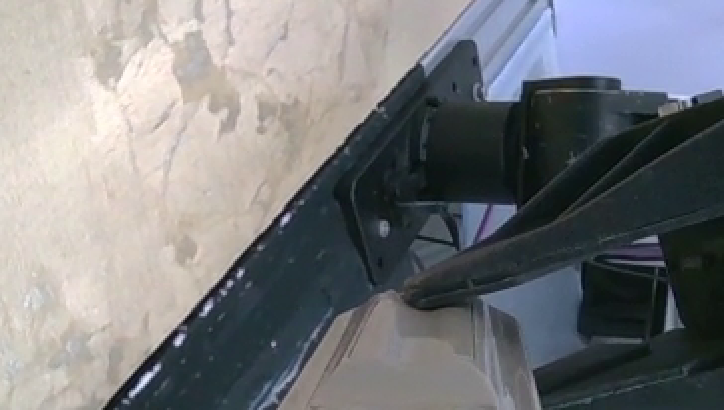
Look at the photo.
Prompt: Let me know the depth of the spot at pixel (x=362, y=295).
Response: 0.484 m or so.

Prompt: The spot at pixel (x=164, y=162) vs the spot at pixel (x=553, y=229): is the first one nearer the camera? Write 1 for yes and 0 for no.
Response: 0

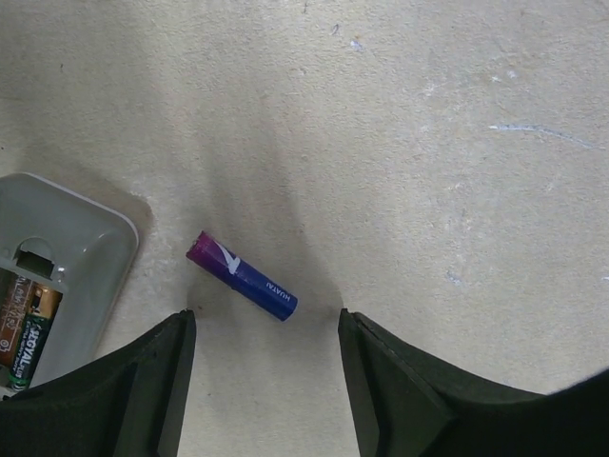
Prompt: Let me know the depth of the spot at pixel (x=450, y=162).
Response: 0.146 m or so.

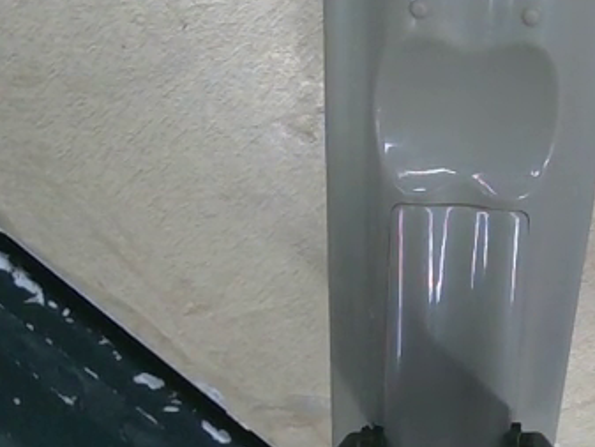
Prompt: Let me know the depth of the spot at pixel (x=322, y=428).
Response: 0.187 m or so.

